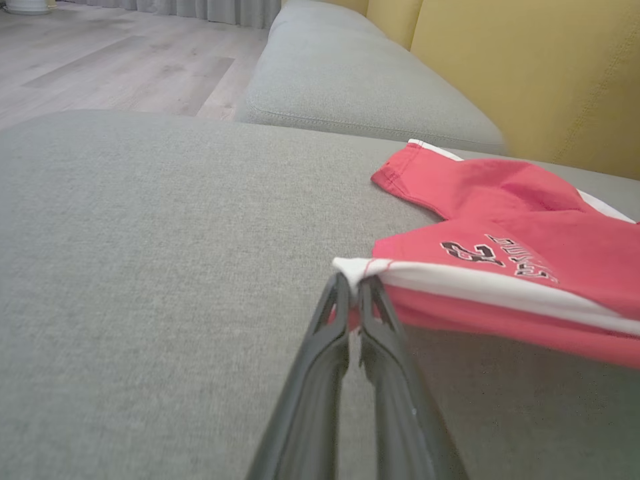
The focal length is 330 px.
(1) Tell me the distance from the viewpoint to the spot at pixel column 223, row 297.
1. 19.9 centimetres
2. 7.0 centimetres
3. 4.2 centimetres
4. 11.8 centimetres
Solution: 1. 19.9 centimetres
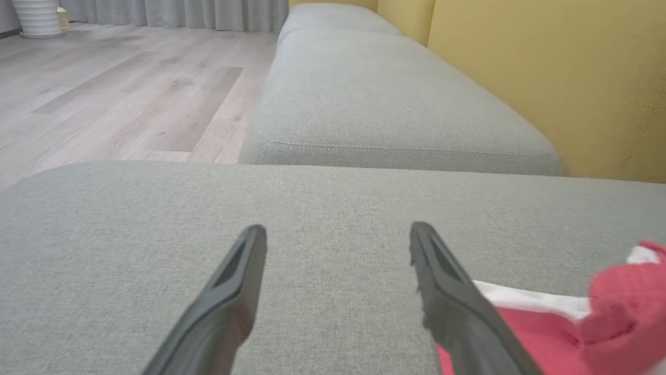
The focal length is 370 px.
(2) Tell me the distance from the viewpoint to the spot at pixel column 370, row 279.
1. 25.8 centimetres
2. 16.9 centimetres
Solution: 1. 25.8 centimetres
